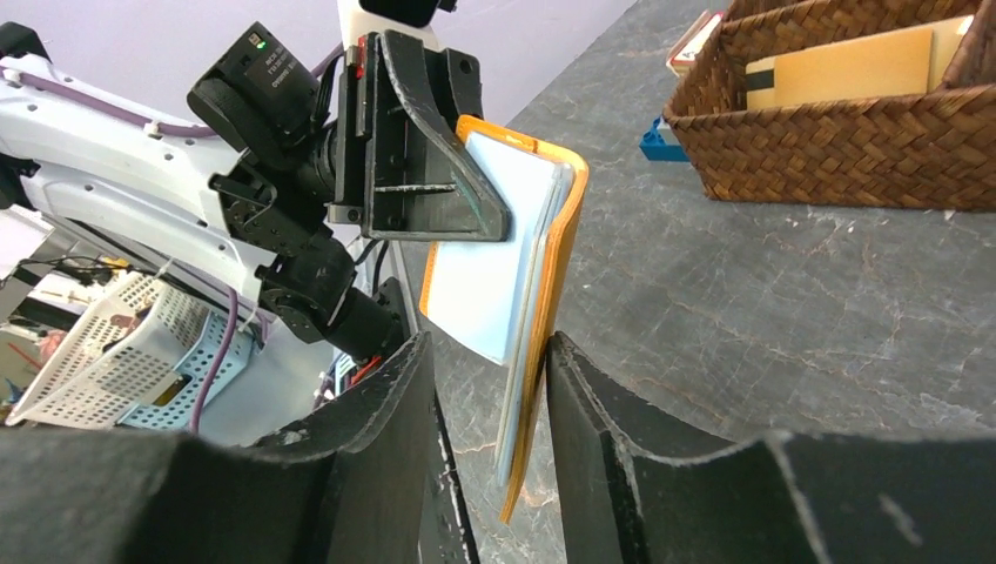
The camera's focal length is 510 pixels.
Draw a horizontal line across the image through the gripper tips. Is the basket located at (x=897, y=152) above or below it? above
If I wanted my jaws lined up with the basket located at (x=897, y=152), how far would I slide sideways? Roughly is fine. right: 0.20 meters
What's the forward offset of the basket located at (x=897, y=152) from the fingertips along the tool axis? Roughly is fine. about 0.13 meters
